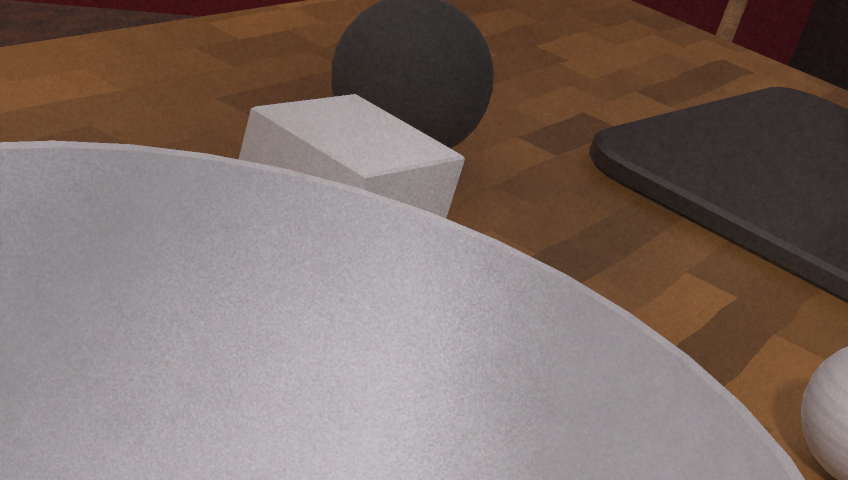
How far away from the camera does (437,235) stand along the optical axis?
0.976ft

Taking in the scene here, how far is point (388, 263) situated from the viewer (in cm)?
30.1

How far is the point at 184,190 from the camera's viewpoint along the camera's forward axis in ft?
0.96

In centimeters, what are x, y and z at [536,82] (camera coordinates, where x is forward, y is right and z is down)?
(62.5, 5.0, -7.0)

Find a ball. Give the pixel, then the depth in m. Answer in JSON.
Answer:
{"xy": [417, 66], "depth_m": 0.460}

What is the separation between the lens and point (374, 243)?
0.985ft

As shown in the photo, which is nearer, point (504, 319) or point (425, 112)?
point (504, 319)

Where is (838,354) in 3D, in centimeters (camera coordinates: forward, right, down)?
(36.9, 10.9, 3.0)

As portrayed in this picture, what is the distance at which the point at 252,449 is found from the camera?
0.29 meters

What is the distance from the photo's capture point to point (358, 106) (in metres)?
0.36

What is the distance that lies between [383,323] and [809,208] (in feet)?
0.95

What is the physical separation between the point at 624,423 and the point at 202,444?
8.6 centimetres

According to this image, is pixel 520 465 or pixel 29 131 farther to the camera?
pixel 29 131

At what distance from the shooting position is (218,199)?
0.29 meters

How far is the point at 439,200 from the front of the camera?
0.35 m

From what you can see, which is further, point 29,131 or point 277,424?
point 29,131

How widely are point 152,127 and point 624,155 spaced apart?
183mm
